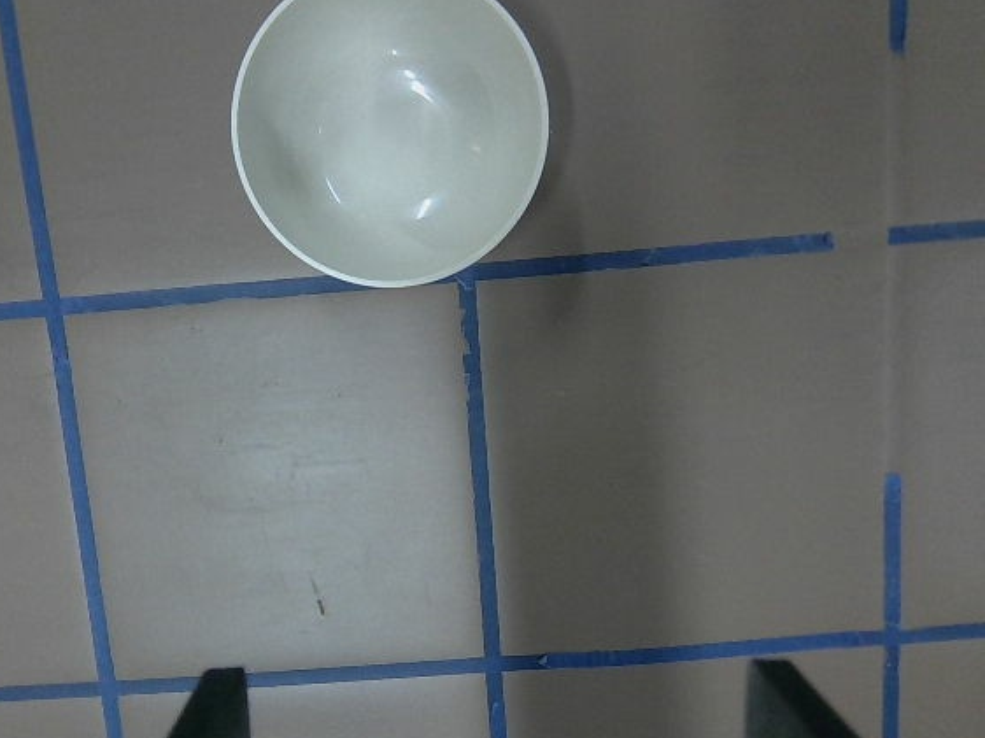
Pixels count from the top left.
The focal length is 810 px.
the bowl near x=391, y=113 alignment move from the gripper's centerline - Left: 1 inch; up: 7 inches
gripper approach distance the bowl near x=391, y=113 - 12 inches
